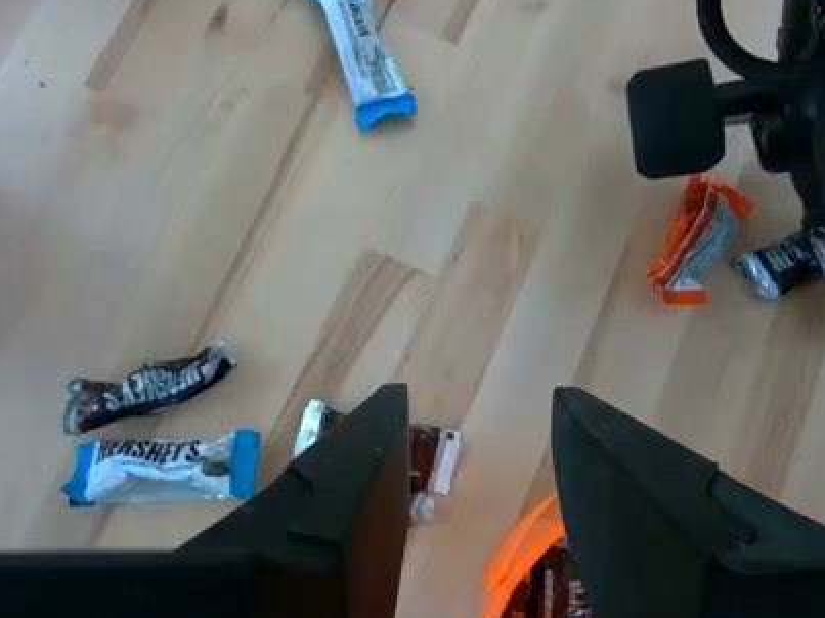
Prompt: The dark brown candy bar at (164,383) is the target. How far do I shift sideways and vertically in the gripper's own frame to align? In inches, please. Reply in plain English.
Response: The gripper should go 5.3 inches to the left and 3.6 inches down.

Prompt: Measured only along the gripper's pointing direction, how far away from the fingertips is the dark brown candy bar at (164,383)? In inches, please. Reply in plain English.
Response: 7.4 inches or so.

